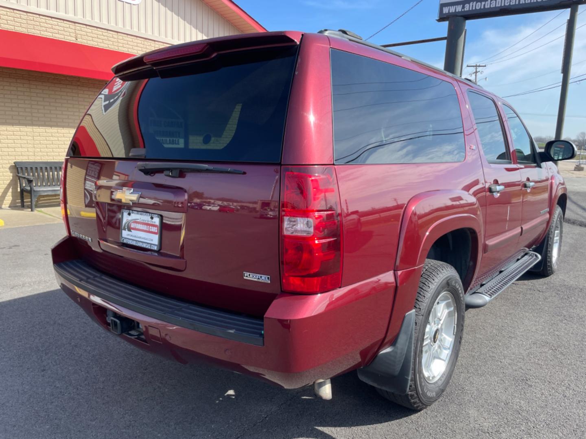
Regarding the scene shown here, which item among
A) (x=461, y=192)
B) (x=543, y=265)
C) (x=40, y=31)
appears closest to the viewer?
(x=461, y=192)

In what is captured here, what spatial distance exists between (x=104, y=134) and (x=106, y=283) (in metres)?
0.90

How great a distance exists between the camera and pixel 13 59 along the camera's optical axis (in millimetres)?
8680

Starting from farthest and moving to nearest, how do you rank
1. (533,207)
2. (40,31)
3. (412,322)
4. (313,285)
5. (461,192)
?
(40,31) > (533,207) > (461,192) > (412,322) > (313,285)

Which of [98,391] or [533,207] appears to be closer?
[98,391]

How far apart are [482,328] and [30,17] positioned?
1043 centimetres

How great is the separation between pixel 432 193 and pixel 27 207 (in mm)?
10003

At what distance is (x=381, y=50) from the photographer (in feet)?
8.59

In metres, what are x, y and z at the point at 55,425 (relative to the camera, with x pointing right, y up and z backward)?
(-1.32, -1.14, -2.53)

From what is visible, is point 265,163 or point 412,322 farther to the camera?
point 412,322

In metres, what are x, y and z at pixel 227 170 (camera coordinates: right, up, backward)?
(-0.30, 0.22, -2.06)

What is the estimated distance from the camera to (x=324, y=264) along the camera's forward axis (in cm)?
194

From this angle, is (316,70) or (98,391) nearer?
(316,70)

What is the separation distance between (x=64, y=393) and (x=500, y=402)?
2.72 metres

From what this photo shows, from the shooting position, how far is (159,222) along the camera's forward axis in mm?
2316

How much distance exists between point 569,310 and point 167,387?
12.6ft

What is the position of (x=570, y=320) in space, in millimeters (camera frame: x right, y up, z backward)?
(2546, -932, -4184)

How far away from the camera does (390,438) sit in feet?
8.12

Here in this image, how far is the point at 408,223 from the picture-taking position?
90.6 inches

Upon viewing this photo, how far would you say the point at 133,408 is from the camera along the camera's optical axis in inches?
107

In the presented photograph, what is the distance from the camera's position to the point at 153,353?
2.38 meters

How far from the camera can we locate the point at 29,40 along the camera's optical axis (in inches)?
364

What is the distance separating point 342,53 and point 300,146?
2.05 feet
